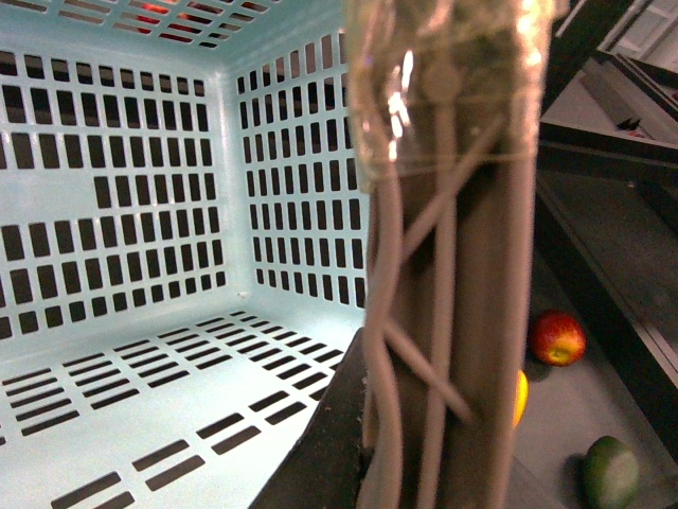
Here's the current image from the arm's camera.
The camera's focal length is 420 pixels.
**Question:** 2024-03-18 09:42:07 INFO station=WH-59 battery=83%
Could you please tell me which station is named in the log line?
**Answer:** The station named in the log line is WH-59.

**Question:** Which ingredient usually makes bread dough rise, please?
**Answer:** Yeast

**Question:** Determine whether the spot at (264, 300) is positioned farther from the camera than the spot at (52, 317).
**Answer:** yes

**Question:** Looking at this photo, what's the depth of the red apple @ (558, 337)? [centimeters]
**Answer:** Approximately 65.4 centimeters.

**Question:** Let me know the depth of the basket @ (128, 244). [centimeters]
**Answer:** The camera is 29.7 centimeters from the basket @ (128, 244).

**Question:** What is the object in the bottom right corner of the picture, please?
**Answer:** A dark green fruit or vegetable

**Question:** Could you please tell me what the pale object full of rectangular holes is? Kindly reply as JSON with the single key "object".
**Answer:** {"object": "plastic basket"}

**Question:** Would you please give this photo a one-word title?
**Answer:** Gripper

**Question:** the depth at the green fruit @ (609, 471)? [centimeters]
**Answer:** About 52.5 centimeters from the camera.

